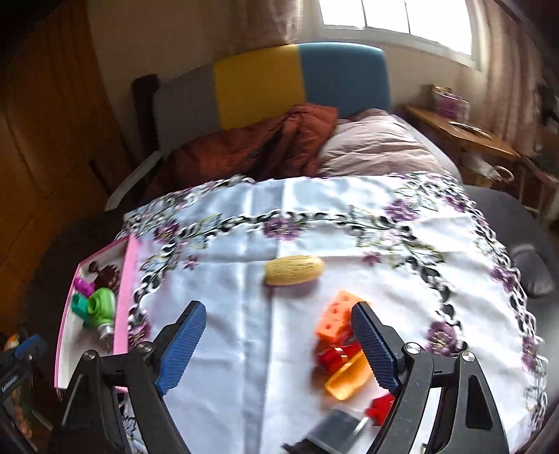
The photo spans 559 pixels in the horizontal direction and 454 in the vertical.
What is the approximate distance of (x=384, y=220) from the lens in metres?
0.32

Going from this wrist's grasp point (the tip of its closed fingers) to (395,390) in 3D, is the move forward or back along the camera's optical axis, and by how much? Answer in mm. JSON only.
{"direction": "back", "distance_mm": 75}

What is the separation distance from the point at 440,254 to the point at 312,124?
0.53 metres

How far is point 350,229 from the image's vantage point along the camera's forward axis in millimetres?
322

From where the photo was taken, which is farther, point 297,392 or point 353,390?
point 297,392

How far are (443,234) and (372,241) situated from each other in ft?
0.45

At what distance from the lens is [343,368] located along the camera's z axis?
0.560 feet

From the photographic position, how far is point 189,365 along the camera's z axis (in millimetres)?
206

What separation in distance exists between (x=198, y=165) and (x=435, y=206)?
68.4 centimetres

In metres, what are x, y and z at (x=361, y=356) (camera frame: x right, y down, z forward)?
(0.082, 0.109, 0.179)

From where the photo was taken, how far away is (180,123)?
0.84m

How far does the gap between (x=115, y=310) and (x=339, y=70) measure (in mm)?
1032

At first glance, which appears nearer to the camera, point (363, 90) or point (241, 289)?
point (241, 289)

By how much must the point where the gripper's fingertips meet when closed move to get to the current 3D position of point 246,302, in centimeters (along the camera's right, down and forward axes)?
(-4.1, 3.7, 13.2)

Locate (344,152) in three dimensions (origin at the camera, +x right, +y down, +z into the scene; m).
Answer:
(0.186, -0.260, 0.545)

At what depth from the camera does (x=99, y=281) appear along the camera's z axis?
0.890ft

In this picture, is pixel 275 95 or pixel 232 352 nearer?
pixel 232 352

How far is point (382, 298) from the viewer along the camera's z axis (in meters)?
0.24

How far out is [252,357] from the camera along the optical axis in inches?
8.30

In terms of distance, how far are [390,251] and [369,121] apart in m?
0.57

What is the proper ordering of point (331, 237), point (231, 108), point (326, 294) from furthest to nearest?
1. point (231, 108)
2. point (331, 237)
3. point (326, 294)

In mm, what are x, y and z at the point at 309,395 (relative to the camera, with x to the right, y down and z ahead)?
(32, 151, 175)

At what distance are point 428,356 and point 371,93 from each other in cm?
97.4

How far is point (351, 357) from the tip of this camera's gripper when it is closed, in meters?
0.11

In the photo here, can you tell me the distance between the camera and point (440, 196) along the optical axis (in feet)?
1.14

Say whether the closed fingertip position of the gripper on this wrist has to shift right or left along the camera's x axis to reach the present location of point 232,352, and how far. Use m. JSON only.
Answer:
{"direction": "left", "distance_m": 0.052}

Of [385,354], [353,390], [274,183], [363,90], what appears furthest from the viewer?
[363,90]
